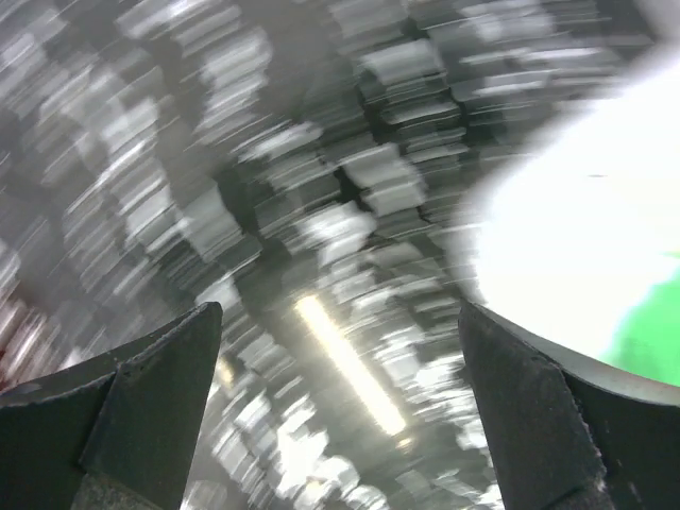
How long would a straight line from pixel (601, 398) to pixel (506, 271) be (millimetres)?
approx 250mm

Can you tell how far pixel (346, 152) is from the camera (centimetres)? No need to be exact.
Roughly 31cm from the viewpoint.

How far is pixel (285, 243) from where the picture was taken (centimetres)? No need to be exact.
The depth is 33cm.

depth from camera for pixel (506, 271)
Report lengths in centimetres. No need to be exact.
Somewhere near 31cm.

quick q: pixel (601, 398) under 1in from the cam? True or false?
false

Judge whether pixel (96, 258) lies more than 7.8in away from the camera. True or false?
true

